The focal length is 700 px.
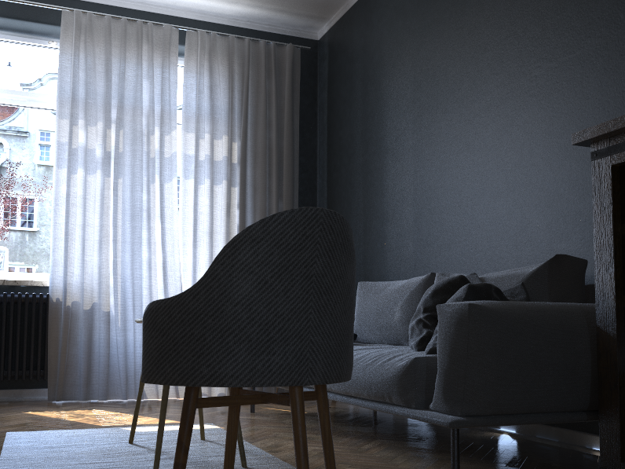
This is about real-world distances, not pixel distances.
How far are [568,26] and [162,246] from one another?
3.09 metres

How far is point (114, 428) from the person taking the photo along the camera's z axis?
342cm

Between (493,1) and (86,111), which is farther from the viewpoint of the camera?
(86,111)

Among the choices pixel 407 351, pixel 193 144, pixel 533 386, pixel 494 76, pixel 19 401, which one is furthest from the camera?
pixel 193 144

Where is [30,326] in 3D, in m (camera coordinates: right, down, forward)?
(-1.99, 0.65, 4.86)

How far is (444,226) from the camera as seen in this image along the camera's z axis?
3985mm

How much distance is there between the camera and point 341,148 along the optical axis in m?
5.42

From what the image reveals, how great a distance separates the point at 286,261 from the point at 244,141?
3.76 meters

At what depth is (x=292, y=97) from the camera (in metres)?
5.62

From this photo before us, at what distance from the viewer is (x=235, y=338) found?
1721 mm

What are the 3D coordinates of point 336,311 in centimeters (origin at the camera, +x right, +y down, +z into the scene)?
(6, 21, 186)

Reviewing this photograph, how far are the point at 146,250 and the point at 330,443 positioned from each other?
327cm

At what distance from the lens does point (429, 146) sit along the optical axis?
165 inches

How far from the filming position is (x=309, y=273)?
1.78m

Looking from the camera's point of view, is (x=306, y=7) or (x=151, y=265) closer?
(x=151, y=265)

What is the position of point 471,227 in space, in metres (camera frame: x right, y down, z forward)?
(0.85, -0.04, 3.73)

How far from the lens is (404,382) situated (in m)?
2.44

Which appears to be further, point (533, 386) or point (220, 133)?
point (220, 133)

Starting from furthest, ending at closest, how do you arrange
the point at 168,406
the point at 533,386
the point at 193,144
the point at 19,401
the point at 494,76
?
the point at 193,144, the point at 19,401, the point at 168,406, the point at 494,76, the point at 533,386

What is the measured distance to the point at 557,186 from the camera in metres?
3.13

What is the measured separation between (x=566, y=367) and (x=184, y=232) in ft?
11.2

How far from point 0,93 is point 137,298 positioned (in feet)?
6.04

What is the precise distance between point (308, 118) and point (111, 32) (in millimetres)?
1686
